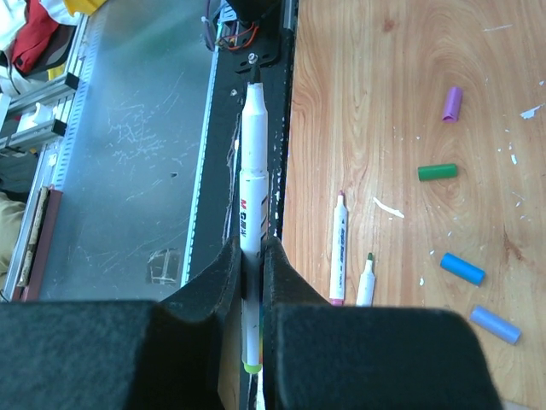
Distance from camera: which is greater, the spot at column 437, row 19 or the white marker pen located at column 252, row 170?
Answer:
It would be the spot at column 437, row 19.
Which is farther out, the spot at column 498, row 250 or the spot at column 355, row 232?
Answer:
It would be the spot at column 355, row 232.
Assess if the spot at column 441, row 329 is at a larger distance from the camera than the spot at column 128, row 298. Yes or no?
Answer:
No.
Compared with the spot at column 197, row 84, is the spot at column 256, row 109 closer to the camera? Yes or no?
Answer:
Yes.
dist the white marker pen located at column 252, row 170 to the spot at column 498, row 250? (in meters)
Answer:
Somewhere around 0.243 m.
